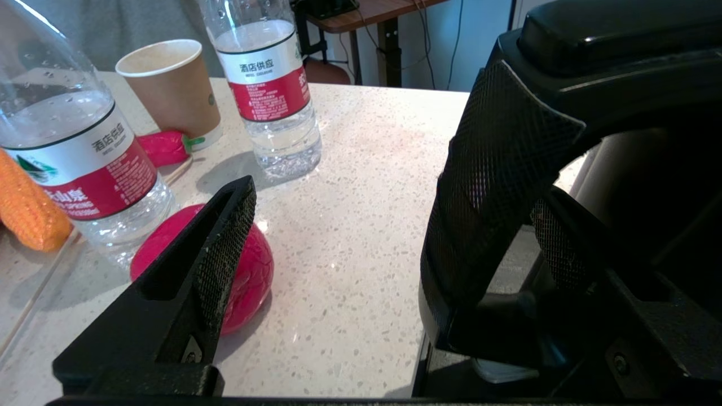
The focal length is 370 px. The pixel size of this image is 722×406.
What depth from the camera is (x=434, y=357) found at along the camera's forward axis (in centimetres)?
20.7

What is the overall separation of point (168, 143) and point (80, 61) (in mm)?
153

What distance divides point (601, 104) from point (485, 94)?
0.03 meters

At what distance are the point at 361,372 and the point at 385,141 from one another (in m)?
0.23

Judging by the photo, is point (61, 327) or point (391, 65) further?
point (391, 65)

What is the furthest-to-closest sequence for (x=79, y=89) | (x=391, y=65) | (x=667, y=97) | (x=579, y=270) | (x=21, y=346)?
(x=391, y=65)
(x=21, y=346)
(x=79, y=89)
(x=579, y=270)
(x=667, y=97)

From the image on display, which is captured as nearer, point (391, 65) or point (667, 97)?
point (667, 97)

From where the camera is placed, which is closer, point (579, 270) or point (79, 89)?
point (579, 270)

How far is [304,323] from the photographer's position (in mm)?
236

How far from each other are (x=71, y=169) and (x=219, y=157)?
17.6 centimetres

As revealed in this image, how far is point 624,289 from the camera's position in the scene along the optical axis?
7.6cm

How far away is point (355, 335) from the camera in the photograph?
0.23 metres

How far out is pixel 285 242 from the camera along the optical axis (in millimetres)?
289

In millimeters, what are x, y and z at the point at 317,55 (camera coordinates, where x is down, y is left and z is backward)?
(-417, 119, -997)

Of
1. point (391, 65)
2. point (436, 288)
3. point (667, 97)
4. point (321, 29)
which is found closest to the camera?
point (667, 97)

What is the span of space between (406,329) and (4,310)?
0.29 meters

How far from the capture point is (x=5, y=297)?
0.888 feet

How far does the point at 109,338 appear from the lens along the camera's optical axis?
0.213ft

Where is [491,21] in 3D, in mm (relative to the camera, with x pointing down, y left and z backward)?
(-723, -506, -1399)

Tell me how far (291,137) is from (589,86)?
0.28 m

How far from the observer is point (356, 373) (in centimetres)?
21.0

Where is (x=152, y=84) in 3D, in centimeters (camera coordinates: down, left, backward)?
(-11.3, 19.2, -33.1)

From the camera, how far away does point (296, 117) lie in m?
0.31
